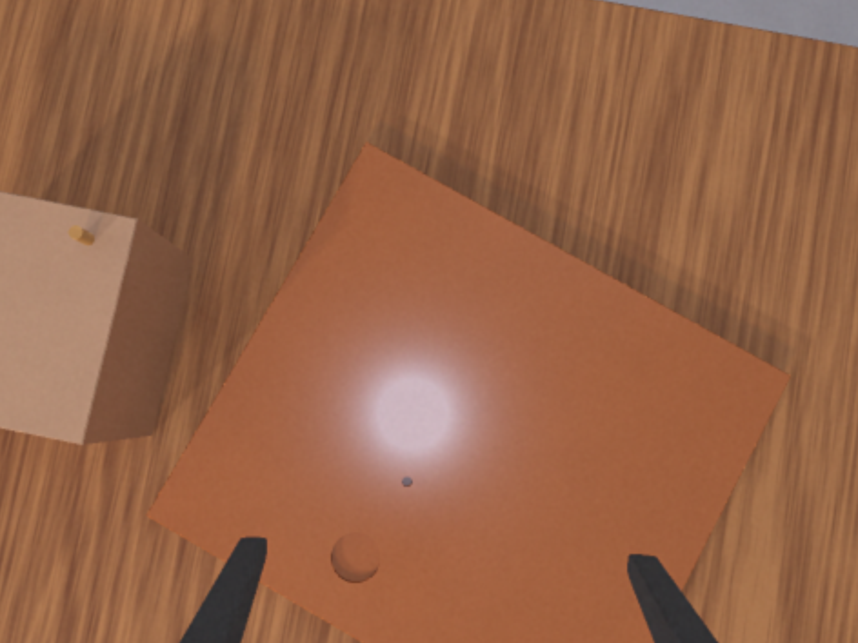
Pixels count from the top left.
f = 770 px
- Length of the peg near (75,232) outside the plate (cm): 1.0 centimetres
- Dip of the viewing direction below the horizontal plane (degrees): 83°
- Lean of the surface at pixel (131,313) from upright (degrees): 0°
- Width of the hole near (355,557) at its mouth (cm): 2.0 centimetres
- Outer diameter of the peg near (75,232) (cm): 0.4 centimetres
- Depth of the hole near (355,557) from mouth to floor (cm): 0.3 centimetres
